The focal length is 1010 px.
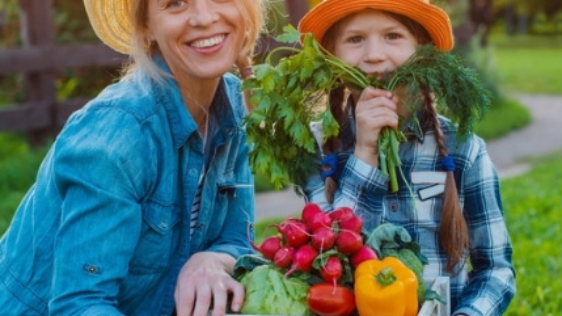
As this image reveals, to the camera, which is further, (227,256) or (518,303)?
(518,303)

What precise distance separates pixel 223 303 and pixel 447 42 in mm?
1102

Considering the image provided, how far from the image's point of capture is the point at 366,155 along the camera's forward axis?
2788mm

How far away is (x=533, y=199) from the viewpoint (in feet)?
24.0

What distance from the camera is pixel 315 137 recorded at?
9.98 feet

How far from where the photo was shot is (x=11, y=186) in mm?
8074

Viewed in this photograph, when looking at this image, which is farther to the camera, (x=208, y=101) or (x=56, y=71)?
(x=56, y=71)

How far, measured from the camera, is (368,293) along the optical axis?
2.26 m

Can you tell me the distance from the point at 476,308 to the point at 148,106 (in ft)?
3.45

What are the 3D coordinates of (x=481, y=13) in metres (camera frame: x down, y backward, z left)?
(-4.48, -31.05, -6.23)

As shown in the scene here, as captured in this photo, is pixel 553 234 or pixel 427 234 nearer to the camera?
pixel 427 234

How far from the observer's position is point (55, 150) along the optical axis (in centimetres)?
256

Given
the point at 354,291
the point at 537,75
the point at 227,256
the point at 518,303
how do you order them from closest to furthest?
the point at 354,291
the point at 227,256
the point at 518,303
the point at 537,75

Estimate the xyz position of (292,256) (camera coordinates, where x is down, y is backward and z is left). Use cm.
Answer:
(24, -244, -3)

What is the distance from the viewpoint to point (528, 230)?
6441mm

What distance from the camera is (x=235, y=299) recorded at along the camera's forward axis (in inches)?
95.8

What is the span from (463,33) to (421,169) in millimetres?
10616

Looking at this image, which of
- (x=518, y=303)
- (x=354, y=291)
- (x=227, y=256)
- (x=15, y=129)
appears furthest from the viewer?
(x=15, y=129)

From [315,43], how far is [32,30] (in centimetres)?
692

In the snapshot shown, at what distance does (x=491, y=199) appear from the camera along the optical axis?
2.96m

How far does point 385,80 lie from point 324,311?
2.50 ft

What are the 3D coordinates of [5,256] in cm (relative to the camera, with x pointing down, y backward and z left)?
(26, -270, 73)

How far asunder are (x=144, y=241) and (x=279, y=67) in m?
0.58
